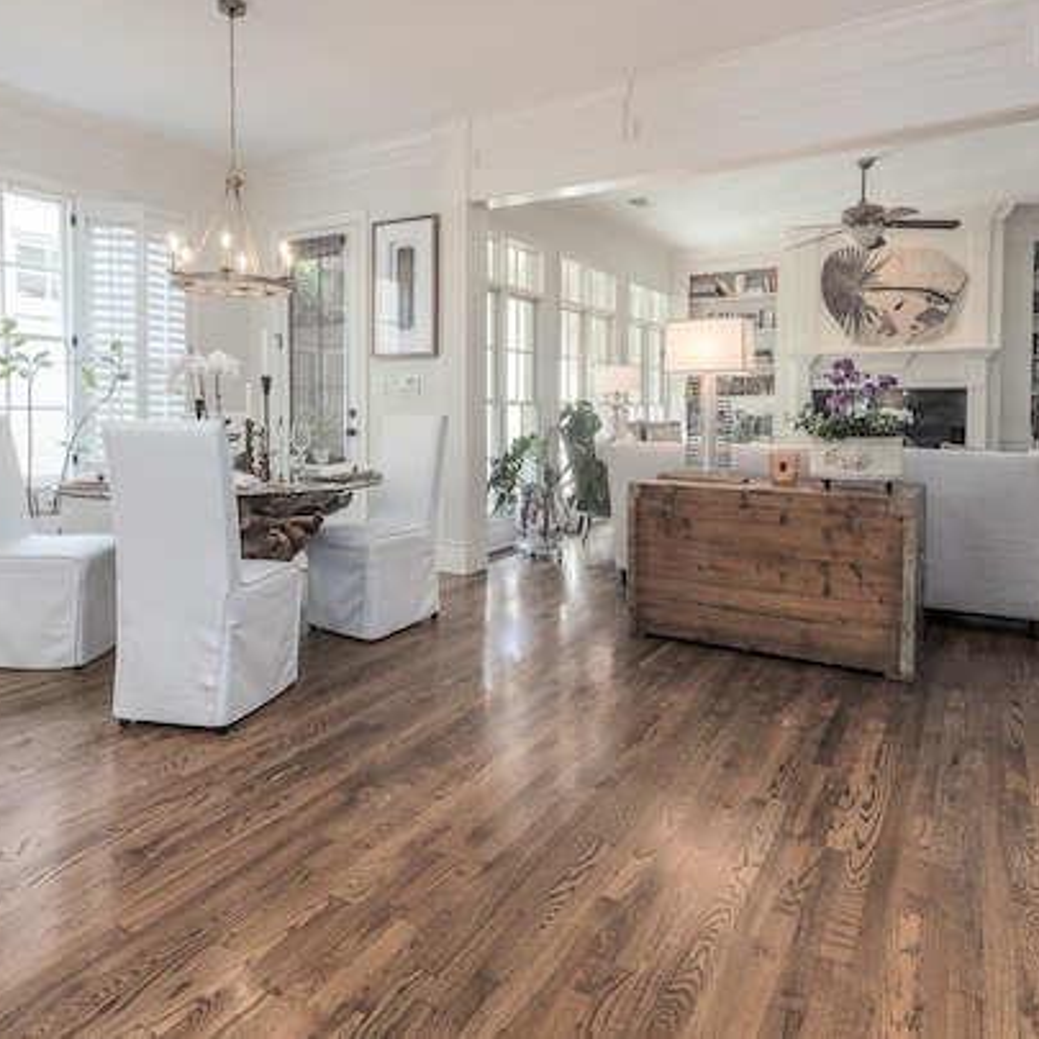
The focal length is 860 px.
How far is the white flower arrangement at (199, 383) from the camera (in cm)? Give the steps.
Edge pixels: (167, 376), (239, 376)
Real size ≈ 27.4 cm
Size in pixels = 239 - 167 = 72 px
Depth = focal length * real size / size in pixels = 860 * 27.4 / 72 = 327.3 cm
